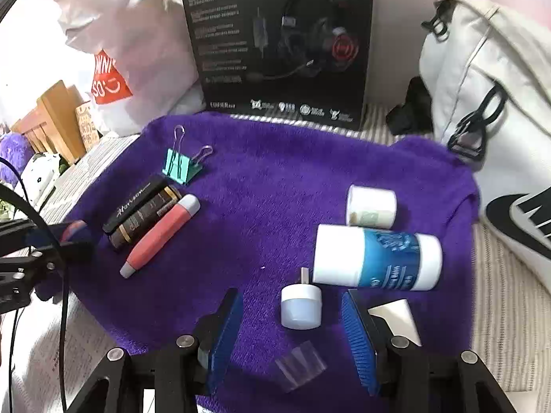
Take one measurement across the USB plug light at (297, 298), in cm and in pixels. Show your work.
Physical size ≈ 2.3 cm
Edge pixels: (281, 298), (321, 298)
Size in the image = 321 - 281 = 40 px
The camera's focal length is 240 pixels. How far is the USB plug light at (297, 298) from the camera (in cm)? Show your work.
Distance from the camera = focal length · physical size / size in the image = 240 · 2.3 / 40 = 13.8 cm
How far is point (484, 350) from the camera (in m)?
0.118
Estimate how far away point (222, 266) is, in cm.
16.5
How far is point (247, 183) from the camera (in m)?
0.209
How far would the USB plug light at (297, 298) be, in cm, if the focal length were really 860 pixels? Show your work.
Distance from the camera = focal length · physical size / size in the image = 860 · 2.3 / 40 = 49.4 cm
